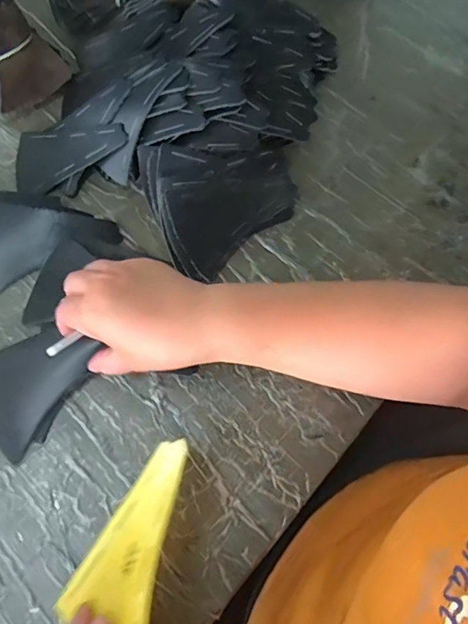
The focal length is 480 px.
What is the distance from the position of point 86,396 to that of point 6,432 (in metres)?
0.07

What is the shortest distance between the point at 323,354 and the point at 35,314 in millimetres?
250

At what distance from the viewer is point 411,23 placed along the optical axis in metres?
0.54

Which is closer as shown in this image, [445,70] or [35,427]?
[35,427]

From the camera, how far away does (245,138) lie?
0.45 metres

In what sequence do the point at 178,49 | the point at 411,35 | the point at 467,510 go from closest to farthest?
the point at 467,510 < the point at 178,49 < the point at 411,35

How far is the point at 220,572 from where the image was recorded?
368 millimetres

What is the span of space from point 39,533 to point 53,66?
0.43 meters

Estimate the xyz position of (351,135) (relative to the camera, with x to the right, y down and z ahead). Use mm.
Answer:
(122, -185, 488)

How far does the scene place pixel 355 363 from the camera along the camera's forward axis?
340mm

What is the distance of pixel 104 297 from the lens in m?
0.32

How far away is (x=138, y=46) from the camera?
48.8cm

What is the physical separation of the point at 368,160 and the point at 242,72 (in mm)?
157

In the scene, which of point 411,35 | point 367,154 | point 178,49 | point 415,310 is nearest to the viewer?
point 415,310

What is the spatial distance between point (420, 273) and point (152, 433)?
27.5 centimetres

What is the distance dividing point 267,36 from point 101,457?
0.42m

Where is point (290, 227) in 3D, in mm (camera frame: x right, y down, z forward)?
(54, -81, 456)

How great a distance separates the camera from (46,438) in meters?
0.39

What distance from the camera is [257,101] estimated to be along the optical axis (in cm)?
43.3

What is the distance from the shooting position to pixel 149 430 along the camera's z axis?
39.4 cm

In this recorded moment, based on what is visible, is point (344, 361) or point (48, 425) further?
point (48, 425)

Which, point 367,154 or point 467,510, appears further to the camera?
point 367,154

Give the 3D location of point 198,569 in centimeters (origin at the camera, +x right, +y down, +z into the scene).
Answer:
(-2.7, 18.3, 36.8)
